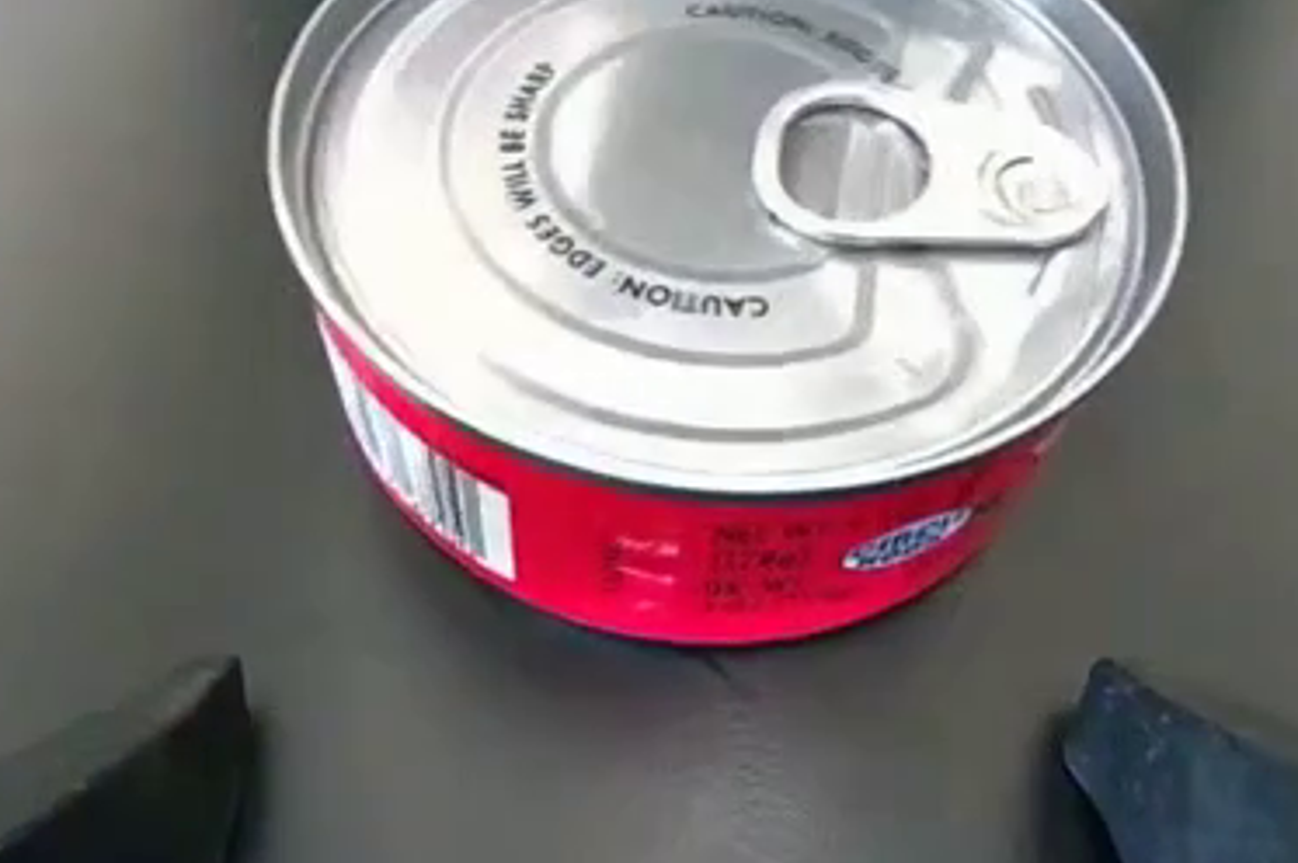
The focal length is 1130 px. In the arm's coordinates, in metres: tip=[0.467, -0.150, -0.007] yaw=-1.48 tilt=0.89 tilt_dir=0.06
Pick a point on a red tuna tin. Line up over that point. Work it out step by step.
Red tuna tin: pixel (718, 241)
Where the gripper would land: (672, 714)
Gap right in the picture ≈ 0.002 m
Gap up in the picture ≈ 0.030 m
Picture right, in the arm's axes = (cos(yaw), sin(yaw)) = (cos(-1.48), sin(-1.48)) = (0.091, -0.996)
Picture up, in the arm's axes = (-sin(yaw), cos(yaw)) = (0.996, 0.091)
Move = gap right * picture right + gap up * picture up = 0.002 * (0.091, -0.996) + 0.030 * (0.996, 0.091) = (0.030, 0.001) m
New position = tip + move = (0.467, -0.150) + (0.030, 0.001) = (0.497, -0.149) m
Distance to move = sqrt(0.030^2 + 0.001^2) = 0.030 m
Lined up to begin with (within 0.02 m)? 0.030 >= 0.02, so no
